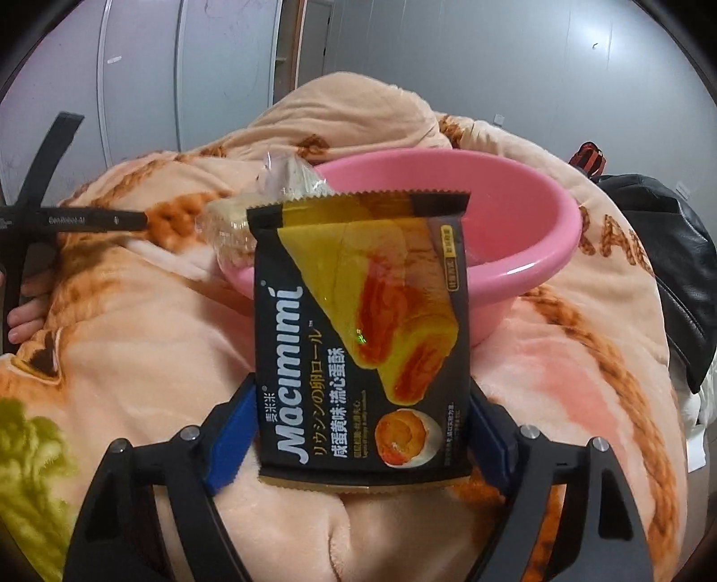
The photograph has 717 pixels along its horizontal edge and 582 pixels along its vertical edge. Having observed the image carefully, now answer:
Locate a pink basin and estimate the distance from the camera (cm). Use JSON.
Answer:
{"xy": [529, 269], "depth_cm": 11.2}

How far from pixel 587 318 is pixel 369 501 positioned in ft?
0.835

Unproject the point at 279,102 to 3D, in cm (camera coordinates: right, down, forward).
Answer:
(-16.2, -42.8, 44.9)

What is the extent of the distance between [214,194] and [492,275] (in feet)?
1.007

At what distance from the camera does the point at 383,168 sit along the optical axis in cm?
34.7

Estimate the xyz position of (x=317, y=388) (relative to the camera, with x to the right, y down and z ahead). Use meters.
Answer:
(-0.014, 0.030, 0.095)

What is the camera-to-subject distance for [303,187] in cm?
24.4

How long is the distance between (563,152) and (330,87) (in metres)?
2.302

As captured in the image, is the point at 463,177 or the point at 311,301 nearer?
the point at 311,301

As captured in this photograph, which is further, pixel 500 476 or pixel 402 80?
pixel 402 80

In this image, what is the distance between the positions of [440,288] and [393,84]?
10.011 feet

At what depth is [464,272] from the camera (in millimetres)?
96

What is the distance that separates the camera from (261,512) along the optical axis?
0.077m

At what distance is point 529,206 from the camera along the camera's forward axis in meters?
0.226

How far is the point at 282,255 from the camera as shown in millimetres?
103

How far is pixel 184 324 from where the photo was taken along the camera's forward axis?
14.7cm

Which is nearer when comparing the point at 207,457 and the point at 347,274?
the point at 207,457

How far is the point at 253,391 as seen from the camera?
95mm
